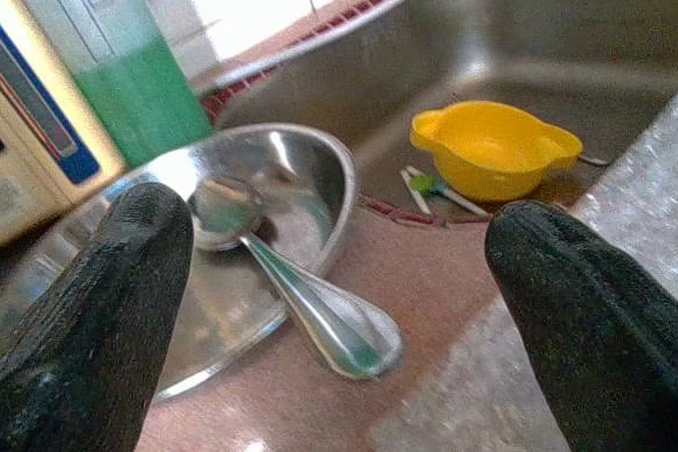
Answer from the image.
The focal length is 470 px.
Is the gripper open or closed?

The gripper is open.

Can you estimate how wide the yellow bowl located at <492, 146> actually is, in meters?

About 0.130 m.

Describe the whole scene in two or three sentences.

A shiny metal dish with a spoon resting in it sits on a pinkish counter, with a container of green liquid behind it. A yellow bowl with two small handles is in a metal sink, next to some thin white sticks and a small green piece. Two dark gripper fingers reach in from the bottom corners.

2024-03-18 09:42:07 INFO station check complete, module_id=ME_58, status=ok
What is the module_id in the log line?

The module_id is ME_58.

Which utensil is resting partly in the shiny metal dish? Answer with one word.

Spoon

